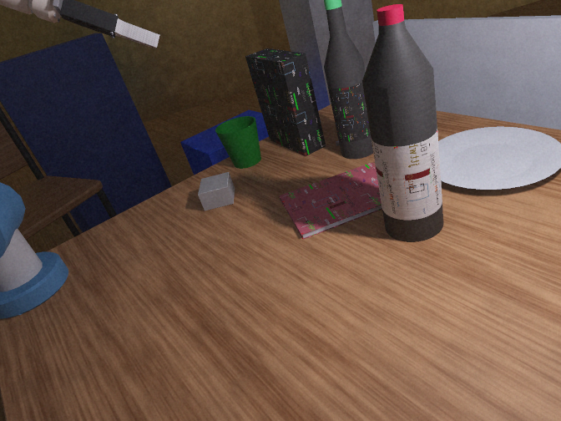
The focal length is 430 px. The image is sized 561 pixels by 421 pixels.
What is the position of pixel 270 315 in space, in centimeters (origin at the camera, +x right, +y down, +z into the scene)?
(-1.3, 13.8, 56.9)

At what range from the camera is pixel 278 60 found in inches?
33.85

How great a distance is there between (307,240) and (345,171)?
0.218 meters

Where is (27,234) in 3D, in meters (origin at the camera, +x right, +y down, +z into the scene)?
(-0.858, 0.081, 1.545)

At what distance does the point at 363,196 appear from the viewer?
0.731m

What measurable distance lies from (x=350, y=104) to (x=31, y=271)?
62.0cm

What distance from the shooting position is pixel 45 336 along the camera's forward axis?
2.160 feet

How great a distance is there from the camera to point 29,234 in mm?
1549

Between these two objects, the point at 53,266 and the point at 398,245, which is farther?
the point at 53,266

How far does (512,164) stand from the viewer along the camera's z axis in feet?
2.317

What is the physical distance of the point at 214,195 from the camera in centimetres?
83.7

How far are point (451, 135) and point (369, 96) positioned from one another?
1.220 ft

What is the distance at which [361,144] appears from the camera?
85.7cm

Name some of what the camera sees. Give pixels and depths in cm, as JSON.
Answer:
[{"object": "book", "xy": [334, 200], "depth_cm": 74.4}, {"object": "box", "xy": [287, 99], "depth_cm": 89.1}, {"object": "block", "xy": [216, 191], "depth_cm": 83.2}, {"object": "bottle", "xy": [404, 130], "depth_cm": 52.2}]

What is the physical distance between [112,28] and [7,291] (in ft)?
1.461

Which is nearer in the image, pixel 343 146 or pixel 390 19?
pixel 390 19

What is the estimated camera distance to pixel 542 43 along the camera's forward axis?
865mm

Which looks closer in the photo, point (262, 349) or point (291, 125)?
point (262, 349)
